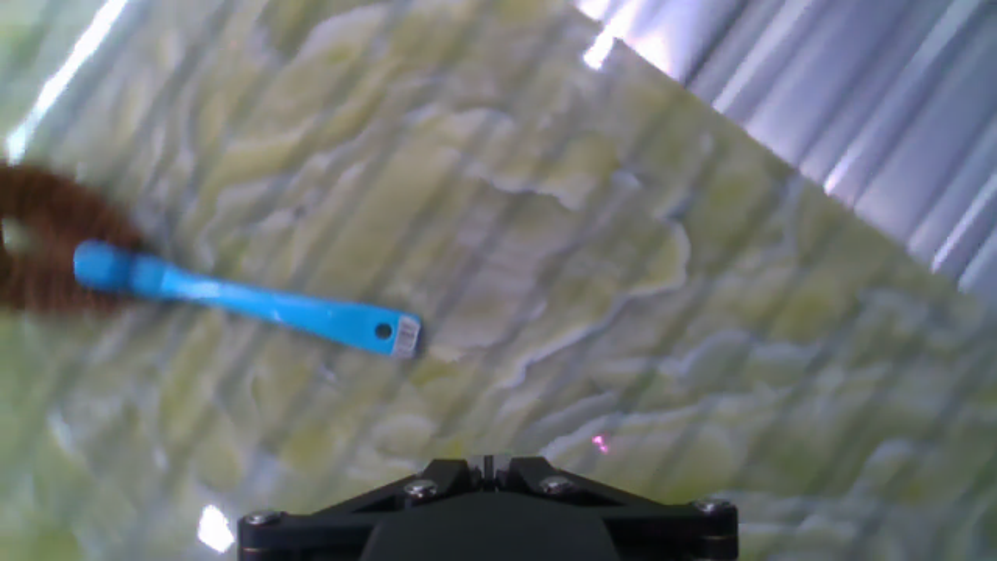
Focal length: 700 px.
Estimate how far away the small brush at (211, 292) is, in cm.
36.6
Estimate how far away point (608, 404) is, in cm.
41.6
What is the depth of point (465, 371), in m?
0.414
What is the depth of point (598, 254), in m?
0.412
